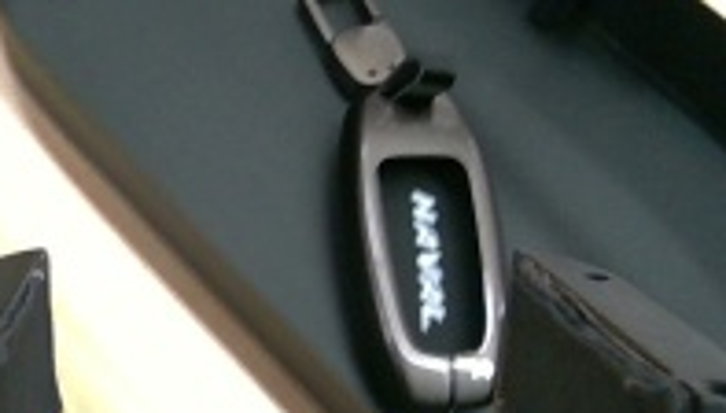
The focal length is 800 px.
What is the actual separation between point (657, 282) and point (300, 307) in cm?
10.1

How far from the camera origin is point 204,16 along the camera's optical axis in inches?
9.68

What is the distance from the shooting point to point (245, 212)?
221 mm

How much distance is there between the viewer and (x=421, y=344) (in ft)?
0.670

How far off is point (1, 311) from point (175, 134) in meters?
0.153

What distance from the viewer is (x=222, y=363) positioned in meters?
0.202

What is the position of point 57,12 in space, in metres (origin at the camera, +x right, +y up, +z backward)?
(-0.092, 0.059, -0.234)

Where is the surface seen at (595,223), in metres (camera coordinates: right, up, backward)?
(0.064, -0.005, -0.245)

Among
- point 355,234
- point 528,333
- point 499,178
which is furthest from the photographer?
point 499,178

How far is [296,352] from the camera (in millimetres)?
190

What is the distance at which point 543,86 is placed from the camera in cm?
26.2

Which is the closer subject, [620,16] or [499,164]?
[499,164]

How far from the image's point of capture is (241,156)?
0.228m

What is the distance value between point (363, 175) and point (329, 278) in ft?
0.095

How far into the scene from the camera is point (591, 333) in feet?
0.288

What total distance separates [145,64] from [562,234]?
129mm

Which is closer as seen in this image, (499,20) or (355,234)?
(355,234)

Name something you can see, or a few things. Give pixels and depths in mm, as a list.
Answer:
- black oval tray (167, 42): 238 mm
- key fob (425, 252): 215 mm
